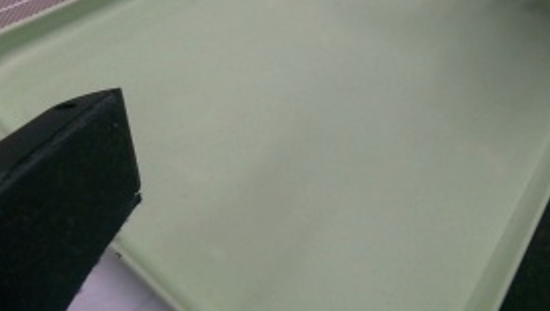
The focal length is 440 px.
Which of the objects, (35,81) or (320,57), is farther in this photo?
(320,57)

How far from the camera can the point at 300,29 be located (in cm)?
27.5

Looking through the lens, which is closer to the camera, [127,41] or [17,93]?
[17,93]

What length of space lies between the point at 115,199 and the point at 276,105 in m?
0.162

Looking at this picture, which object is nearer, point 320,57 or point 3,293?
point 3,293

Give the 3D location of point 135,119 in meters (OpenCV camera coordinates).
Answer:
(-0.068, -0.018, 0.222)

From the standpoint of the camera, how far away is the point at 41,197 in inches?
2.61

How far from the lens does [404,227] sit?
21.0 centimetres

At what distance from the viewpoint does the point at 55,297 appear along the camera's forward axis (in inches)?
2.75

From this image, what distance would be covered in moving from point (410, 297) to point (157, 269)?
0.110 metres

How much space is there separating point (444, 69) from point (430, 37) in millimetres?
30

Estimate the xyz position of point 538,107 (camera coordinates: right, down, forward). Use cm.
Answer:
(17.5, -3.2, 27.1)

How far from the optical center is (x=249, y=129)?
0.228 meters

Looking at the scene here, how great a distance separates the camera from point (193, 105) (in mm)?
231

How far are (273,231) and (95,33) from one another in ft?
0.489

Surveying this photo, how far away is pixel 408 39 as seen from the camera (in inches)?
11.25

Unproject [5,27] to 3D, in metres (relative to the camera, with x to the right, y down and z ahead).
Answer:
(-0.144, -0.069, 0.245)

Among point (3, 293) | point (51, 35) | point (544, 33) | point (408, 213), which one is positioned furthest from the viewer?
point (544, 33)

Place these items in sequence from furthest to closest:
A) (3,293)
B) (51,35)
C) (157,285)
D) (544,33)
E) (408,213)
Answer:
1. (544,33)
2. (51,35)
3. (408,213)
4. (157,285)
5. (3,293)

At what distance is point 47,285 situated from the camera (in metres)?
0.068

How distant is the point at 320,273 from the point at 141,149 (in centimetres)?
10.2

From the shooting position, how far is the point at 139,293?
0.182 meters
